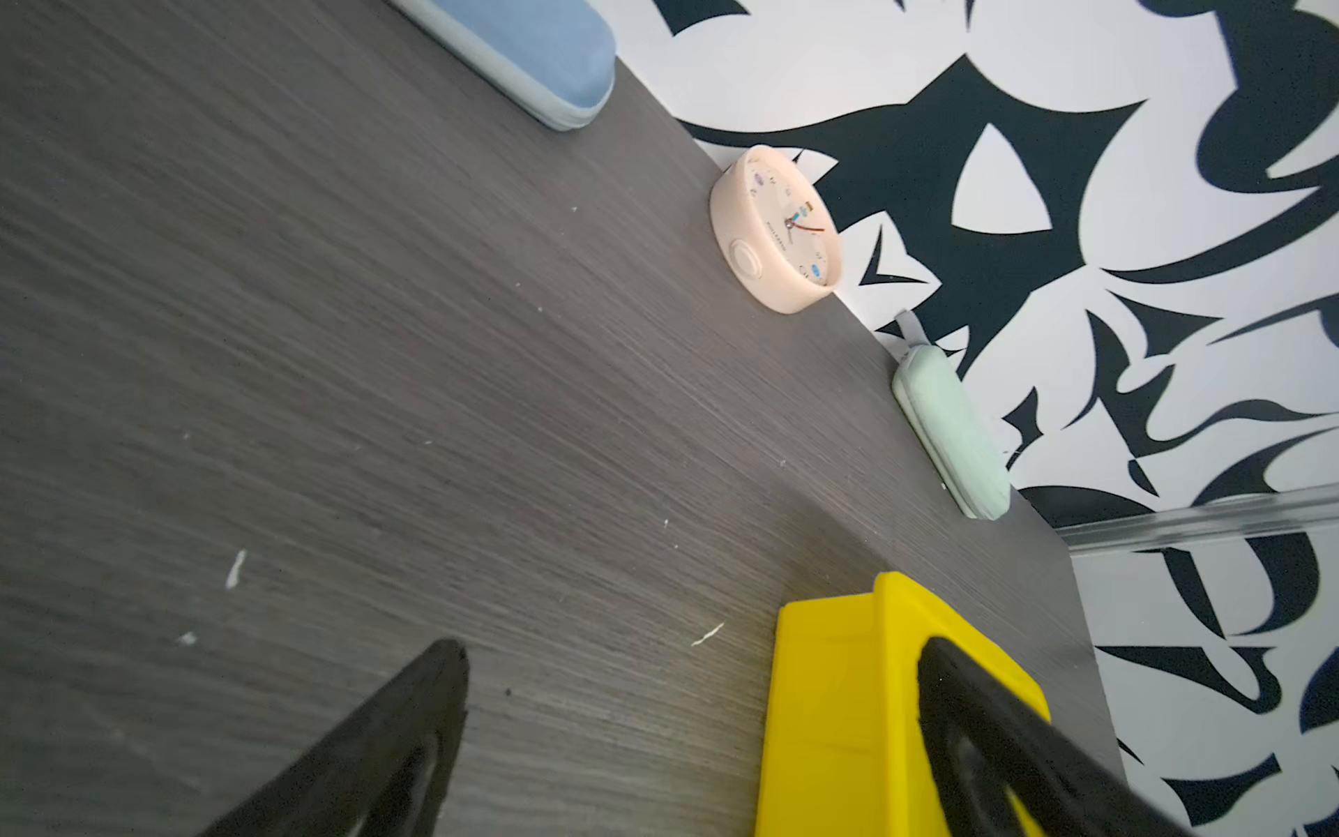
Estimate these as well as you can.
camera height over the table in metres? 0.190
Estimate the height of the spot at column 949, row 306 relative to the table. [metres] 0.070
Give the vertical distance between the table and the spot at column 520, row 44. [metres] 0.034
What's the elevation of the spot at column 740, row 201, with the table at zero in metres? 0.031
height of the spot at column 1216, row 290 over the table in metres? 0.248
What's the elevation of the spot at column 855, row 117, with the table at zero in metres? 0.097
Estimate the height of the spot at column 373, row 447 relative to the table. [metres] 0.000
